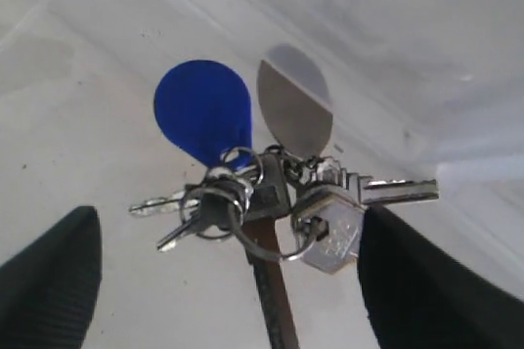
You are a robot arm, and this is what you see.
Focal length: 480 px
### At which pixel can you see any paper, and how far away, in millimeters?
I'd need a view that shows the paper, and this one doesn't.

### Find any keys and give the pixel.
(260, 190)

